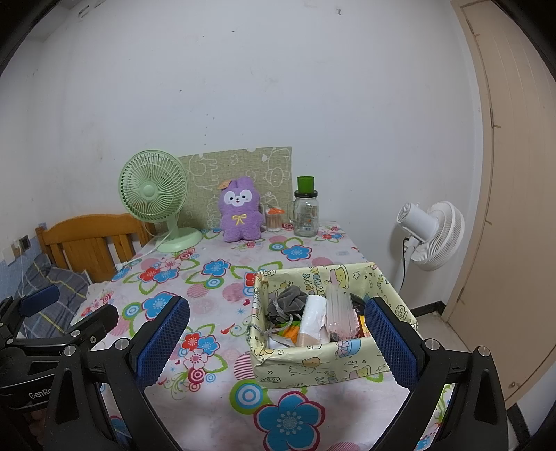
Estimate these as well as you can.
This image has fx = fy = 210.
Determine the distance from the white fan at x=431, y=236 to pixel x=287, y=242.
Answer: about 54.7 cm
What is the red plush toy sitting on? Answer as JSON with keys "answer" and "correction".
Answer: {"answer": "the table", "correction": "The plush toy is purple, not red."}
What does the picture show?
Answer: Black gripper fingers reach toward a table with a floral cloth that holds a bin of assorted items, a fan, a plush toy and a jar, in a white-walled room.
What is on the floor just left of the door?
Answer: It is a white fan.
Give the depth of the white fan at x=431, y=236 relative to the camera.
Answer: about 64.8 cm
